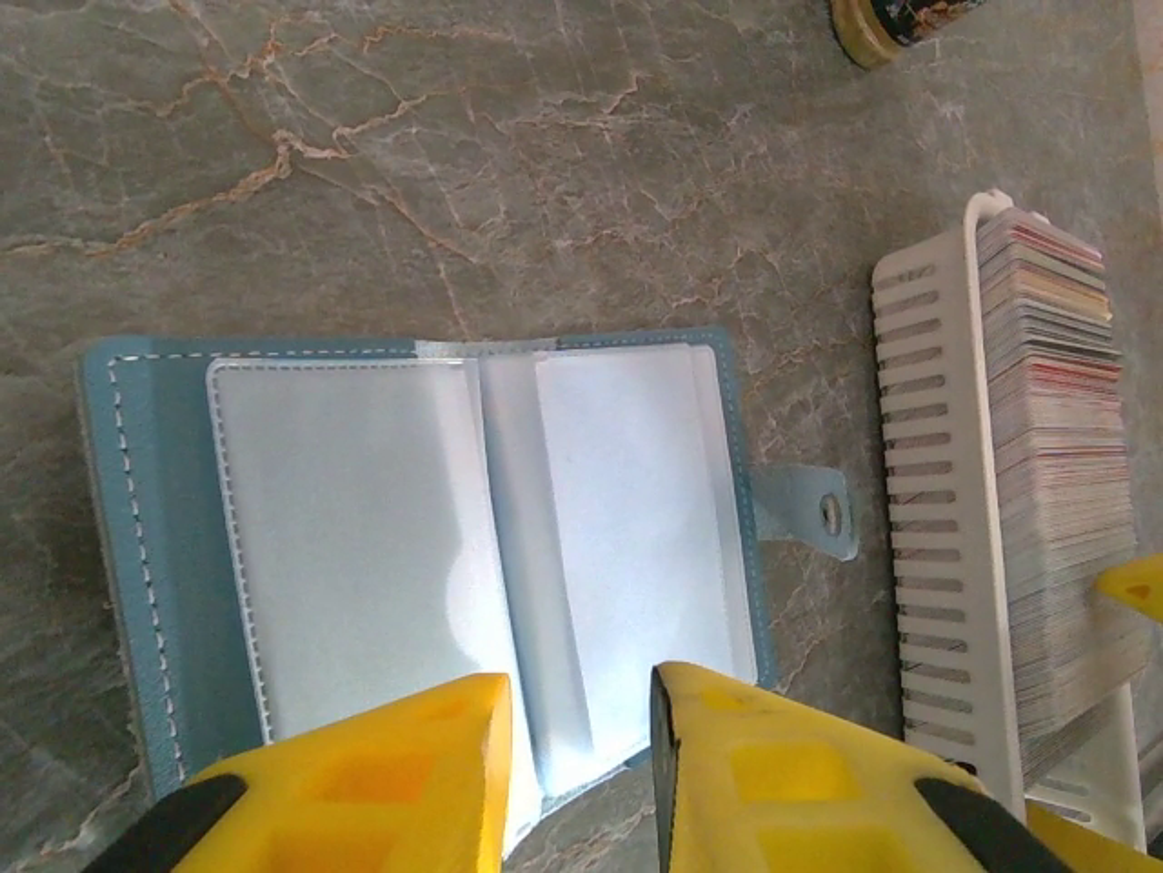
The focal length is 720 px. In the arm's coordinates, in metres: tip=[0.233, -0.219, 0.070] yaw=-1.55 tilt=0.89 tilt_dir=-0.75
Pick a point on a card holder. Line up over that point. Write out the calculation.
Card holder: pixel (438, 528)
Going straight down, the gripper lands at: (408, 658)
Offset right in the picture ≈ 0.005 m
Offset up in the picture ≈ 0.024 m
Picture right, in the arm's axes = (cos(yaw), sin(yaw)) = (cos(-1.55), sin(-1.55)) = (0.021, -1.000)
Picture up, in the arm's axes = (-sin(yaw), cos(yaw)) = (1.000, 0.021)
Move = offset right × picture right + offset up × picture up = 0.005 × (0.021, -1.000) + 0.024 × (1.000, 0.021) = (0.024, -0.004) m
Target = tip + move = (0.233, -0.219) + (0.024, -0.004) = (0.257, -0.223) m
Distance to move = √(0.024² + (-0.004)²) = 0.024 m
Lined up before moving (within 0.02 m)? 0.024 ≥ 0.02, so no
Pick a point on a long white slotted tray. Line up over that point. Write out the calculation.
Long white slotted tray: pixel (936, 511)
Going straight down, the gripper lands at: (408, 658)
Offset right in the picture ≈ 0.181 m
Offset up in the picture ≈ 0.028 m
Picture right, in the arm's axes = (cos(yaw), sin(yaw)) = (cos(-1.55), sin(-1.55)) = (0.021, -1.000)
Picture up, in the arm's axes = (-sin(yaw), cos(yaw)) = (1.000, 0.021)
Move = offset right × picture right + offset up × picture up = 0.181 × (0.021, -1.000) + 0.028 × (1.000, 0.021) = (0.032, -0.180) m
Target = tip + move = (0.233, -0.219) + (0.032, -0.180) = (0.265, -0.399) m
Distance to move = √(0.032² + (-0.180)²) = 0.183 m
Lined up before moving (within 0.02 m)? 0.183 ≥ 0.02, so no
